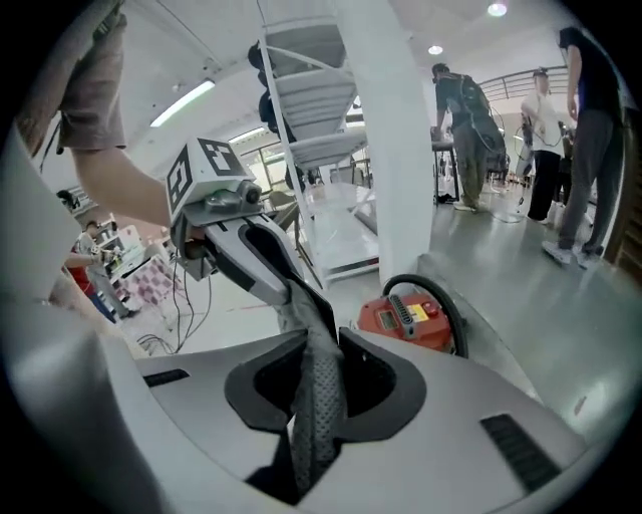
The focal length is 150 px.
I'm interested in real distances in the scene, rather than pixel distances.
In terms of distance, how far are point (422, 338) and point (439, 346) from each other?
6.6 centimetres

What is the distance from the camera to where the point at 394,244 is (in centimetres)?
78.5

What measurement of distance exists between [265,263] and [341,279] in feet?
3.73

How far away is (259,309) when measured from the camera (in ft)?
3.75

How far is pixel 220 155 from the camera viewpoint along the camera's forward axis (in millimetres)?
133

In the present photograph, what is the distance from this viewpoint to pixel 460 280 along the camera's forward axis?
0.58 metres

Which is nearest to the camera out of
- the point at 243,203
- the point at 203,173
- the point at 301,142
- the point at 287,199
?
the point at 203,173

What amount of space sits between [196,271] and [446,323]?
1.793ft

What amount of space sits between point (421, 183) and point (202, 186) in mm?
826

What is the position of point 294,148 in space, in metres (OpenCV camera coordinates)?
(-0.185, -0.611, 0.729)

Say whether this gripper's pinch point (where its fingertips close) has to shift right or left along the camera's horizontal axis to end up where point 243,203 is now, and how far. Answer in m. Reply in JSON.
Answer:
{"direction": "left", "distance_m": 0.090}

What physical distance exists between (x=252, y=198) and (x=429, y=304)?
1.636ft

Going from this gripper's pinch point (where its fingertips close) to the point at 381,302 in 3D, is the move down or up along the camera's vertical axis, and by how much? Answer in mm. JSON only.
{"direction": "down", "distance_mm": 86}

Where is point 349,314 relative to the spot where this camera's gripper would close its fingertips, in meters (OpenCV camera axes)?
(0.152, 0.323, 0.840)

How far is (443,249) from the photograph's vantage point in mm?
819

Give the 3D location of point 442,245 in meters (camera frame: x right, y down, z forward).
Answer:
(0.763, -0.078, 0.858)

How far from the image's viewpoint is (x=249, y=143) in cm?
419.6

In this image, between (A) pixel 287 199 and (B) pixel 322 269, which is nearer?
(B) pixel 322 269

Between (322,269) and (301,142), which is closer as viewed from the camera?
(301,142)

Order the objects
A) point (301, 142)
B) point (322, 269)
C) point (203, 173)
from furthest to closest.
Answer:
point (322, 269), point (301, 142), point (203, 173)

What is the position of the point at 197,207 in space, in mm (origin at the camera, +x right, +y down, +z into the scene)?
(-124, -48, 114)

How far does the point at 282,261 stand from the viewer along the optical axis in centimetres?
18.3

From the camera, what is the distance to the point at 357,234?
4.946 feet

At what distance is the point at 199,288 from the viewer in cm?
159.1

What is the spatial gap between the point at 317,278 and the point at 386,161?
2.979 ft

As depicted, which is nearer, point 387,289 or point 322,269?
point 387,289

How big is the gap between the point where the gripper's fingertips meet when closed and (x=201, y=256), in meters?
0.15
